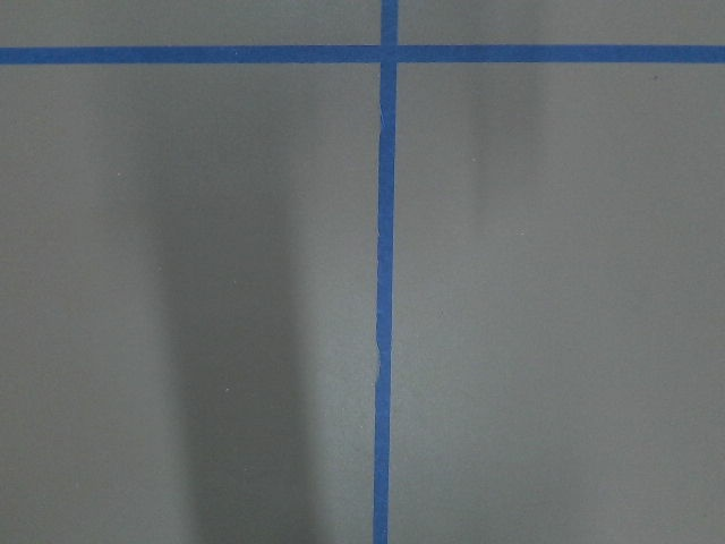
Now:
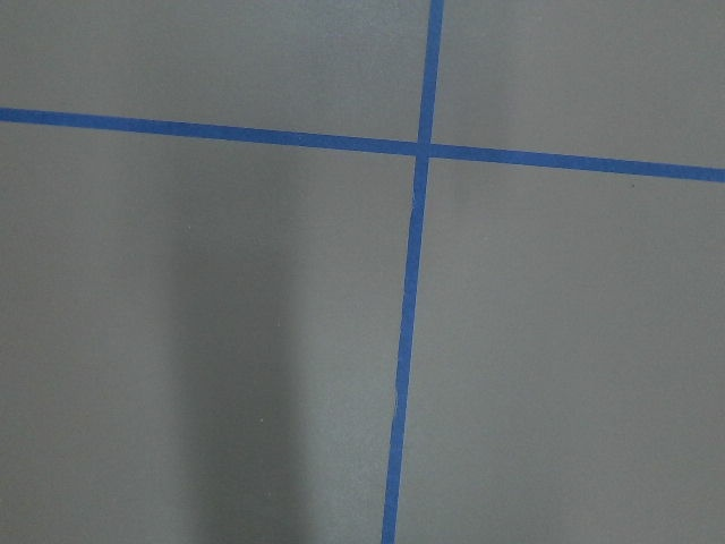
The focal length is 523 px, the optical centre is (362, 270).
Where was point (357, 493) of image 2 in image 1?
[343, 463]
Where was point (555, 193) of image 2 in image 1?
[556, 95]
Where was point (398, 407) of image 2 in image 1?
[381, 366]
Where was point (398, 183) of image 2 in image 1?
[360, 99]
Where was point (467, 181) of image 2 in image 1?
[445, 90]
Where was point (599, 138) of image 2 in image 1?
[609, 19]
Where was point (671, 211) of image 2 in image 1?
[703, 106]
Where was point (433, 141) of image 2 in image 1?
[400, 41]
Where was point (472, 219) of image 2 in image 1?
[455, 136]
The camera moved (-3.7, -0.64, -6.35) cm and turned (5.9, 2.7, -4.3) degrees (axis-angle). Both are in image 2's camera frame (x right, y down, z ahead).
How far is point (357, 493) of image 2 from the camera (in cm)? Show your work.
In image 1: (343, 463)
Lens distortion: small
With the camera's turn undone = (343, 463) rotated by (-5.9, -2.7, 4.3) degrees = (300, 525)
Parallax in x = 300 - 357 = -57 px
Pixels from centre = 300 - 362 = -62 px
Depth = (focal length * move right - pixels from centre * move ahead) / parallax = (523 * (-3.7) - (-62) * (-6.35)) / (-57) = (-1935.1 - 393.7) / (-57) = -2328.8 / (-57) = 40.9 cm
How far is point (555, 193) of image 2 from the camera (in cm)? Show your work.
In image 1: (556, 95)
Lens distortion: small
With the camera's turn undone = (556, 95) rotated by (-5.9, -2.7, 4.3) degrees = (534, 169)
Parallax in y = 169 - 193 = -24 px
Pixels from centre = 169 - 270 = -101 px
Depth = (focal length * move down - pixels from centre * move ahead) / parallax = (523 * (-0.64) - (-101) * (-6.35)) / (-24) = (-334.72 - 641.35) / (-24) = -976.07 / (-24) = 40.7 cm
